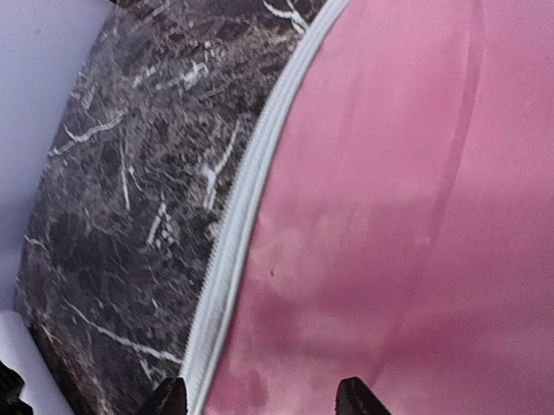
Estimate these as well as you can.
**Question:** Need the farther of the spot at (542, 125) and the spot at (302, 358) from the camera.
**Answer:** The spot at (302, 358) lies farther out.

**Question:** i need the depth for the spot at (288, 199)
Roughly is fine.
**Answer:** It's 21 cm away.

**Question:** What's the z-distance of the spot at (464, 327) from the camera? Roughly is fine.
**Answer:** 14 cm from the camera.

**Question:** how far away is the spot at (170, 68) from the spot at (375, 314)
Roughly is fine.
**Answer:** About 31 cm, straight-line.

